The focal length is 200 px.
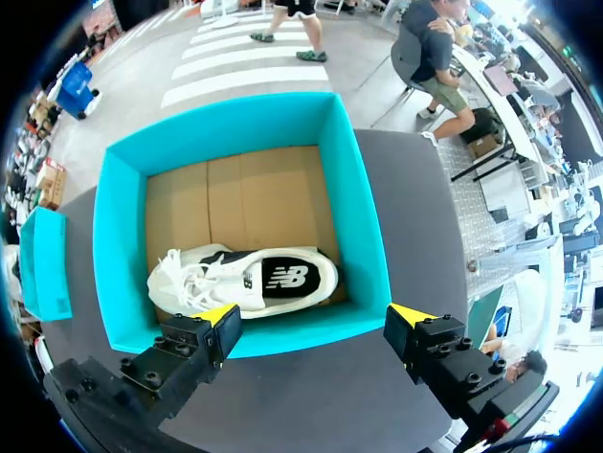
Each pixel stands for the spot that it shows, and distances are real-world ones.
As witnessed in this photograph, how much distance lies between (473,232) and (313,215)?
1.69 metres

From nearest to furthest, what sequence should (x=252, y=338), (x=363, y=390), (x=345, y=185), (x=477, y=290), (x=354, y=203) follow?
(x=252, y=338)
(x=354, y=203)
(x=345, y=185)
(x=363, y=390)
(x=477, y=290)

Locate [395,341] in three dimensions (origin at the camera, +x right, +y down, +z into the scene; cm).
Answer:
(5.0, 6.1, 8.7)

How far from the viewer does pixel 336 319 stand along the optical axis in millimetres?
228

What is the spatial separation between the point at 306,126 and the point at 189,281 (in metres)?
0.29

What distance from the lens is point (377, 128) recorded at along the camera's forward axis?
136.8 cm

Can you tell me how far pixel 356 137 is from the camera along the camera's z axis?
38.7 cm

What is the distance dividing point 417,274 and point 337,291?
0.17 meters

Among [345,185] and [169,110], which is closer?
[345,185]

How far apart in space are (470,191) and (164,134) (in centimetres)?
203.5

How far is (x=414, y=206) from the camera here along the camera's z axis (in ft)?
1.22

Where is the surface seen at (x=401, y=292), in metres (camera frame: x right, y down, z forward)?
(0.187, 0.124, 0.331)

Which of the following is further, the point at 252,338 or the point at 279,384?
the point at 279,384

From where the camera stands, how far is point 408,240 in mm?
357

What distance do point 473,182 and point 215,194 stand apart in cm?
205.0

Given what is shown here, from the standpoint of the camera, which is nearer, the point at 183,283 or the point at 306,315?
the point at 183,283

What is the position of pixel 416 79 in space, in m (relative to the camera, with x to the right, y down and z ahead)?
(0.699, -0.935, 0.860)

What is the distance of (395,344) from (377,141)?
0.41 m

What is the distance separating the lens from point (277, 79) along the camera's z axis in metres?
1.36

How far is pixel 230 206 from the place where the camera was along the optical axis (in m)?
0.33

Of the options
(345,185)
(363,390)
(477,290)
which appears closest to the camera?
(345,185)

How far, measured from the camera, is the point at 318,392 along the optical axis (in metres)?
0.28

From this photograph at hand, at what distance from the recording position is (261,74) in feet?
4.46
